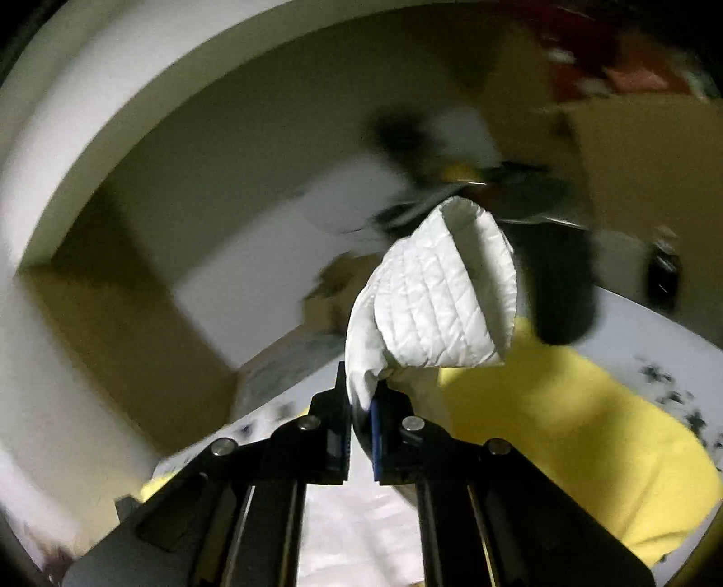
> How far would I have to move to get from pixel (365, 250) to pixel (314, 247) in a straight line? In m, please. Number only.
0.37
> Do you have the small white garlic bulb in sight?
No
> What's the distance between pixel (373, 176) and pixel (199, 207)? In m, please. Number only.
1.27
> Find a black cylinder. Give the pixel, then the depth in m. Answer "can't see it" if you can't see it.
(564, 280), 0.30 m
